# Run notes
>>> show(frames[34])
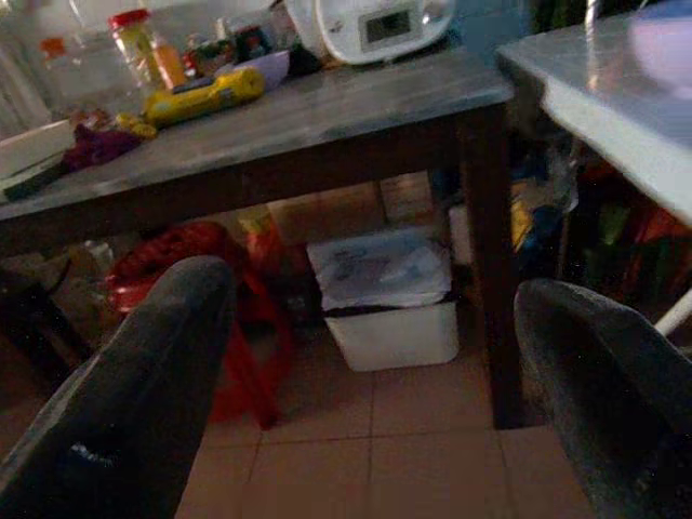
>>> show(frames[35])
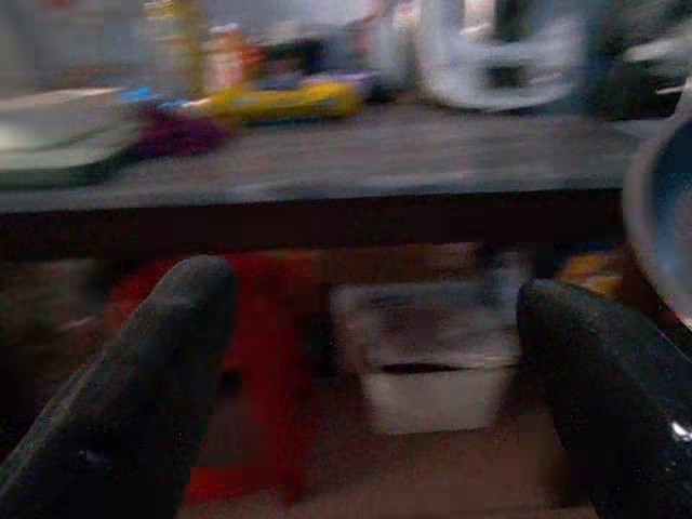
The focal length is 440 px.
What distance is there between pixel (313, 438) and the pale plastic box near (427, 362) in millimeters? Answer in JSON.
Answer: {"estimate_mm": 338}
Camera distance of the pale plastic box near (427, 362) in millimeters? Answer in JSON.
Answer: {"estimate_mm": 883}
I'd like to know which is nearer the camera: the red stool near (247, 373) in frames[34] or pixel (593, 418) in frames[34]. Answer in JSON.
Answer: {"estimate": "pixel (593, 418) in frames[34]"}
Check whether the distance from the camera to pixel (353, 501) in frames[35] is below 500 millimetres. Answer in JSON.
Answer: {"estimate": false}
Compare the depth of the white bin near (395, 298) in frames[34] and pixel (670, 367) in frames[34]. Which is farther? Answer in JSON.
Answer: {"estimate": "white bin near (395, 298) in frames[34]"}
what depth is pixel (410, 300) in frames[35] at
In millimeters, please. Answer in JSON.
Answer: {"estimate_mm": 1027}
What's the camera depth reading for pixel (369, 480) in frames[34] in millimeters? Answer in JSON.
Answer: {"estimate_mm": 895}
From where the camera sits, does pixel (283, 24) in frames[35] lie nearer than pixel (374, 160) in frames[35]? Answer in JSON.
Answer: {"estimate": false}
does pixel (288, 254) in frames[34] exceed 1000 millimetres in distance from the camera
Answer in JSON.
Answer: {"estimate": true}
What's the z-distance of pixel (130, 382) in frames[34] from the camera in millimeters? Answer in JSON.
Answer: {"estimate_mm": 60}
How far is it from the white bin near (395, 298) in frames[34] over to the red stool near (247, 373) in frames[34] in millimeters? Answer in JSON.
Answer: {"estimate_mm": 372}
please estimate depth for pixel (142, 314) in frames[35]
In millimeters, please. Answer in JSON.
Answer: {"estimate_mm": 74}
